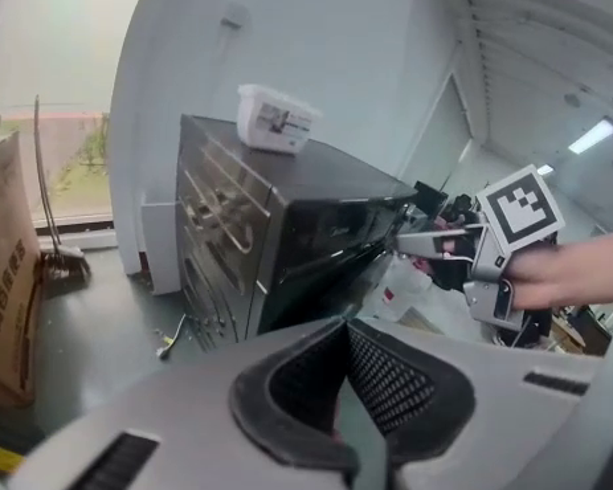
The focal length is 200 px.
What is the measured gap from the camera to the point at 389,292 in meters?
1.26

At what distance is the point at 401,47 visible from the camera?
909 millimetres

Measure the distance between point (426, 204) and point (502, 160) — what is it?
421.8 centimetres

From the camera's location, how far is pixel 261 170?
0.809 ft

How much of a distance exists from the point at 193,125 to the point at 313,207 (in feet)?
1.13

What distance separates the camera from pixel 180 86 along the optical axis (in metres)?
0.59

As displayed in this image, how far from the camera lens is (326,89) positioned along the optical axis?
0.92m

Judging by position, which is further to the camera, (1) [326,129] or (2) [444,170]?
(2) [444,170]

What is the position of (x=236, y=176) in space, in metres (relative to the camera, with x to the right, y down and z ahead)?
(-0.096, -0.089, 0.258)

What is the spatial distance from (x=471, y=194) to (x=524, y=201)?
616.1 cm

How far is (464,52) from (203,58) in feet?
8.77

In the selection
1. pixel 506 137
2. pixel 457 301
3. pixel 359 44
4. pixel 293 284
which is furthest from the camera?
pixel 506 137

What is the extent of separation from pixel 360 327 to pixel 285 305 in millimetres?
236

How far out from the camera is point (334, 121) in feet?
3.61

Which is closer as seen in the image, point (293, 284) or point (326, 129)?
point (293, 284)

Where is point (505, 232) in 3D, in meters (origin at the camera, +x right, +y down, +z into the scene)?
(0.181, -0.007, 0.130)

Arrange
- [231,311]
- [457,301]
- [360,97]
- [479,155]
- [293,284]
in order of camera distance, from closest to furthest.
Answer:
[293,284] → [231,311] → [360,97] → [457,301] → [479,155]

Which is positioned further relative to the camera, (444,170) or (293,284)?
(444,170)

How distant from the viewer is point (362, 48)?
81.5cm

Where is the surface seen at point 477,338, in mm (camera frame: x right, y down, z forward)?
(1784, 1089, 1618)

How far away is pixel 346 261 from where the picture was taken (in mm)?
396

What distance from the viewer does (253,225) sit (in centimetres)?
25.0

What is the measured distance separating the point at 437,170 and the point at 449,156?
566 millimetres
